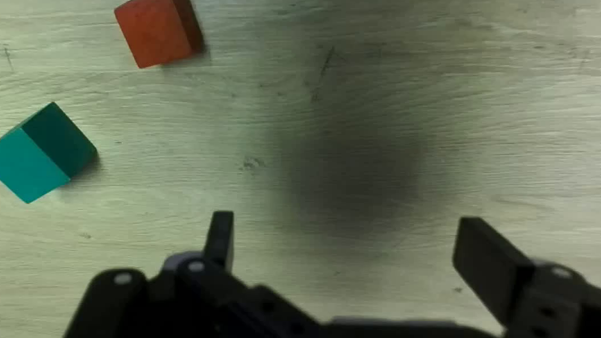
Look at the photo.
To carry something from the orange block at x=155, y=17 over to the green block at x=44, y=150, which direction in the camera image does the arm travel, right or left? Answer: left
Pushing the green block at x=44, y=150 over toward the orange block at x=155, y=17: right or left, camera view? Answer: right
